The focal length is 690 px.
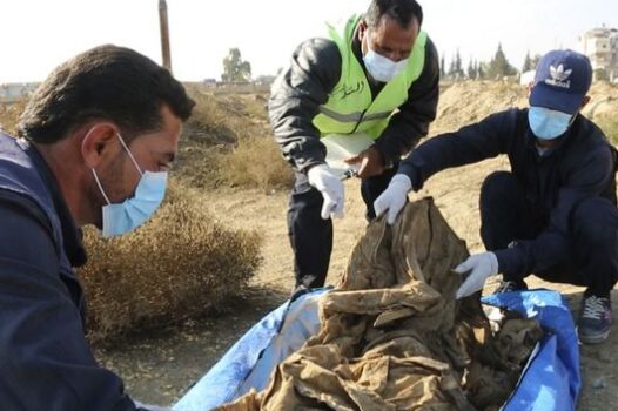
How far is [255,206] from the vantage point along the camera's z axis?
785 cm

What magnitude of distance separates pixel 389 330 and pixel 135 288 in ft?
5.24

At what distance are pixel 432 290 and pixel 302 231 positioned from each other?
1051 mm

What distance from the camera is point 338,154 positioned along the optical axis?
150 inches

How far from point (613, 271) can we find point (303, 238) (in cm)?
144

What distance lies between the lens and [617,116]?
23.8 ft

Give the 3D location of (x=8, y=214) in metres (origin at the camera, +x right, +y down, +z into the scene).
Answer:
(-0.49, 0.01, 1.13)

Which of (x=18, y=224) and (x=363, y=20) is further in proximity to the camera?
(x=363, y=20)

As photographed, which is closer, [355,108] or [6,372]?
[6,372]

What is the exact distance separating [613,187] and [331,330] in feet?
5.49

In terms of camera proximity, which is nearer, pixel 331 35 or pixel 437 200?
pixel 331 35

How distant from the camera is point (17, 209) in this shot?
115 centimetres

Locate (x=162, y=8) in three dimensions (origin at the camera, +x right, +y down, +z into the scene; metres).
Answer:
(-2.22, -2.99, 10.50)

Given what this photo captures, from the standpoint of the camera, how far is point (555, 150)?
3.13m

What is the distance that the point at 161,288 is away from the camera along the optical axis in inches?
146

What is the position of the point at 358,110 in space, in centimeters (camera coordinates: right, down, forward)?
(25, -48, 355)

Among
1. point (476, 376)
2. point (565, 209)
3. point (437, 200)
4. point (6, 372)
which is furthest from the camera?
point (437, 200)

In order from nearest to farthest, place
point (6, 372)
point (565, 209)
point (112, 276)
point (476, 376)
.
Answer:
1. point (6, 372)
2. point (476, 376)
3. point (565, 209)
4. point (112, 276)

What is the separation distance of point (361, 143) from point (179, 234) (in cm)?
112

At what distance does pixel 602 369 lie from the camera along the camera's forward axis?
2875 mm

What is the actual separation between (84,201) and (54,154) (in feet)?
0.43

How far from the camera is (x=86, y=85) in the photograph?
138 centimetres

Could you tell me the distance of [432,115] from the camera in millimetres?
3814
